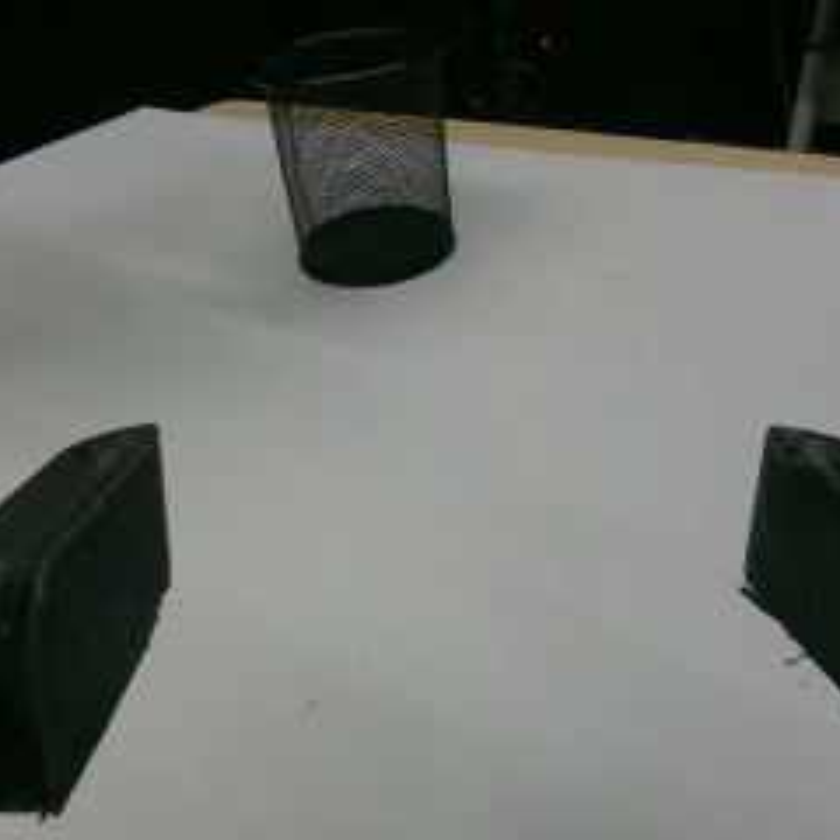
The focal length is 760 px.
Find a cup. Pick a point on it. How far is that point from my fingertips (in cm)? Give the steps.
Where the fingertips would meet: at (450, 463), depth ~ 11.2 cm
Cup: at (351, 82), depth ~ 30.9 cm
Forward = object depth - fingertip depth = 30.9 - 11.2 = 19.7 cm
Right of the fingertips ~ -2.5 cm
Down from the fingertips ~ -14.3 cm
Total distance = sqrt(forward**2 + right**2 + down**2) = sqrt(19.7**2 + (-2.5)**2 + (-14.3)**2) = 24.5 cm
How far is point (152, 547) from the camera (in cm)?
8.9
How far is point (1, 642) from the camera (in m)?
0.062
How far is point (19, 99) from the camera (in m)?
1.277
